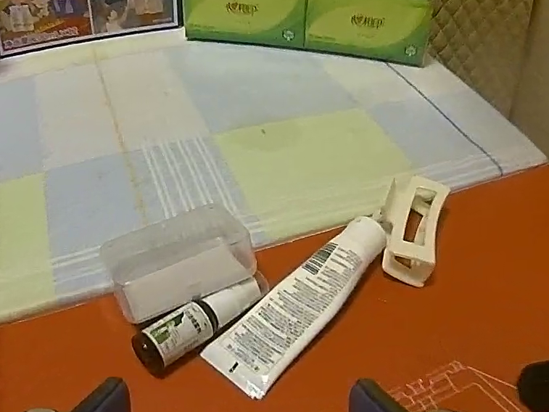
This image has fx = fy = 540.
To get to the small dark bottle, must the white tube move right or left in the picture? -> left
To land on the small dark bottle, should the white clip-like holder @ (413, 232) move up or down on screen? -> down
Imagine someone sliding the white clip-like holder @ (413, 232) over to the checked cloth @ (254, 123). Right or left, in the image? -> left
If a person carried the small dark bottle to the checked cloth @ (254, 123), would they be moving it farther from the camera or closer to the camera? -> farther
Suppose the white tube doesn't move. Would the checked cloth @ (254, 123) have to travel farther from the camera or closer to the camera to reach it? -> closer
